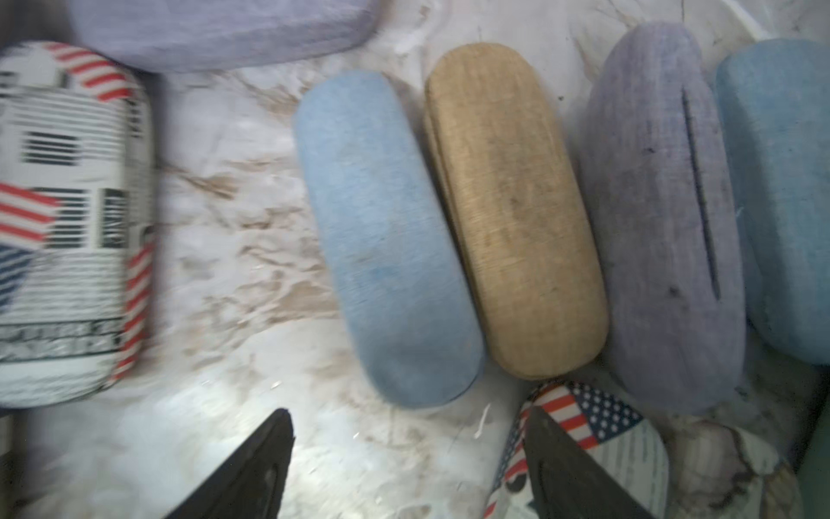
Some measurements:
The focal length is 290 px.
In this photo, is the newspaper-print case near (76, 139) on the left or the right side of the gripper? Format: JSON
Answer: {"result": "left"}
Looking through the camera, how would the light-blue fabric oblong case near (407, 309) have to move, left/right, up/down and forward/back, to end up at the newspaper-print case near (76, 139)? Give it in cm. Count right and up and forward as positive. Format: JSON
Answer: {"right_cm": -15.7, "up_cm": 7.3, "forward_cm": 0.8}
